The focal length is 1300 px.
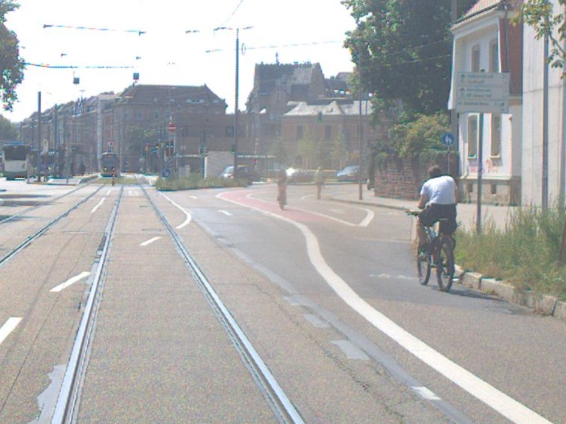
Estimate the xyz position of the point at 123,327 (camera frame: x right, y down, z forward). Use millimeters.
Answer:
(-1534, 1062, 12496)

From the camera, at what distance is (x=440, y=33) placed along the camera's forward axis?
75.0 metres

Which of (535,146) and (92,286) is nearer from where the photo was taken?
(92,286)

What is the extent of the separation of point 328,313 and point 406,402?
204 inches

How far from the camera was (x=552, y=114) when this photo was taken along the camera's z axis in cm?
3763

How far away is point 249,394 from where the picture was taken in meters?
9.03

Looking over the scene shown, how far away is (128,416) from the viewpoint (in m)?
7.99

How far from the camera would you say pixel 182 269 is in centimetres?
1965

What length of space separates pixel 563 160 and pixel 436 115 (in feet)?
108

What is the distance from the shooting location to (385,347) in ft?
37.1

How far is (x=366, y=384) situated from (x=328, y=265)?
39.6ft

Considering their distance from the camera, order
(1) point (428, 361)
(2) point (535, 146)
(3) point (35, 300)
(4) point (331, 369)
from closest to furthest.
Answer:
(4) point (331, 369)
(1) point (428, 361)
(3) point (35, 300)
(2) point (535, 146)

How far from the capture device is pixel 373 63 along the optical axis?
7615 cm

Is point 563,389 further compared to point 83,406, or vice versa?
point 563,389

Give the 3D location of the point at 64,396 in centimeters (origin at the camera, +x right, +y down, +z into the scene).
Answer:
(-149, 120, 881)

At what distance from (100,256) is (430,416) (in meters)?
14.5

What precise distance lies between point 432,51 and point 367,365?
2580 inches

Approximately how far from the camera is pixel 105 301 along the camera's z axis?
49.1 feet

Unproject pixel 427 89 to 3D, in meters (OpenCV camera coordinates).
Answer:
(8.36, -6.83, 76.82)

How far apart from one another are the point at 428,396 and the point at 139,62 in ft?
180

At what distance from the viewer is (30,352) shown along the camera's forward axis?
10.7 metres

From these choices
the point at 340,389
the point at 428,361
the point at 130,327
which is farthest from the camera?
the point at 130,327
